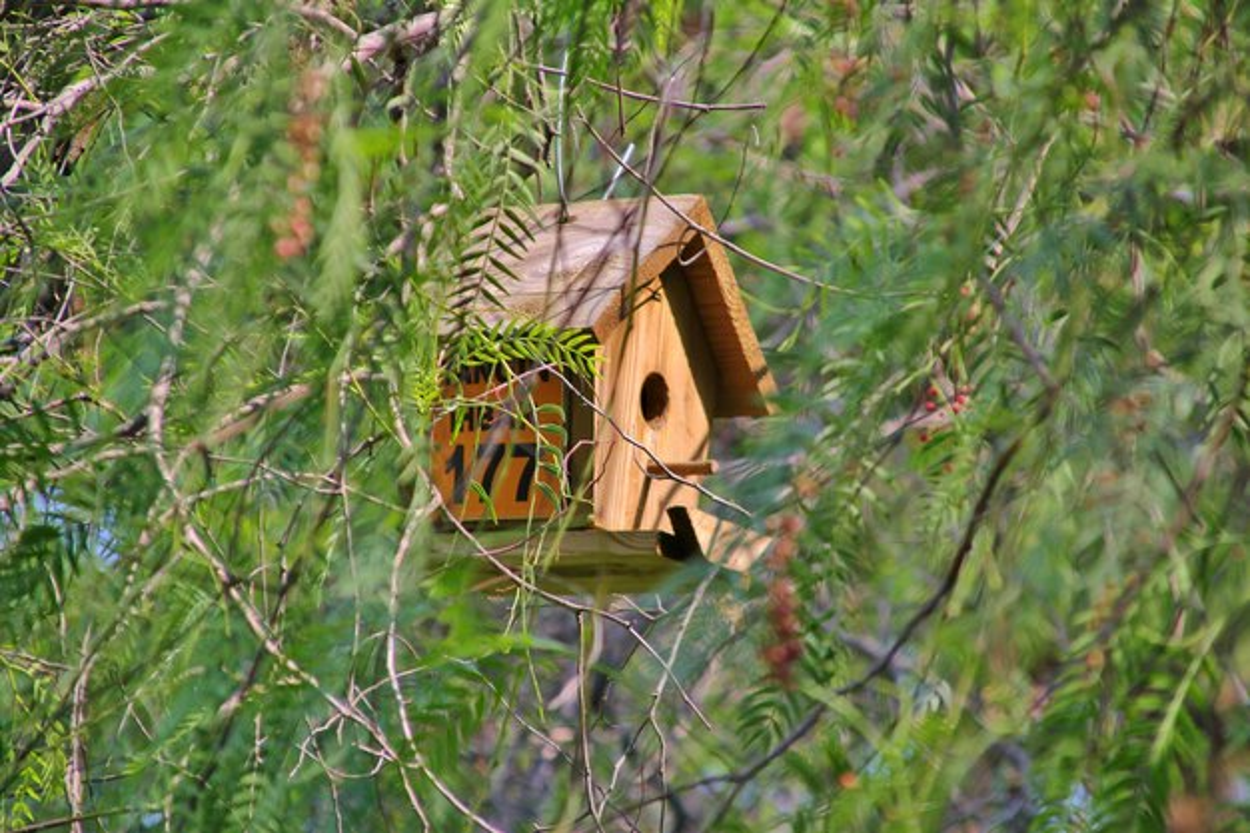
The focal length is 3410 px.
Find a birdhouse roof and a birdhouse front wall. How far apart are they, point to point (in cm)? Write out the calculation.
Birdhouse roof: at (625, 276), depth ~ 180.3 cm
Birdhouse front wall: at (651, 408), depth ~ 198.1 cm
Gap in the image plane ~ 7.1 cm
Depth gap = 198.1 - 180.3 = 17.8 cm
Straight-line distance = sqrt(gap in the image plane**2 + depth gap**2) = sqrt(7.1**2 + 17.8**2) = 19.2 cm
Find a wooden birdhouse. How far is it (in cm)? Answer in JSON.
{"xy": [612, 416], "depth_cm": 186.6}
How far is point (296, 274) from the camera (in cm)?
141.3
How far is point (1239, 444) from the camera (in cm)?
128.0
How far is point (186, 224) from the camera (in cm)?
137.0
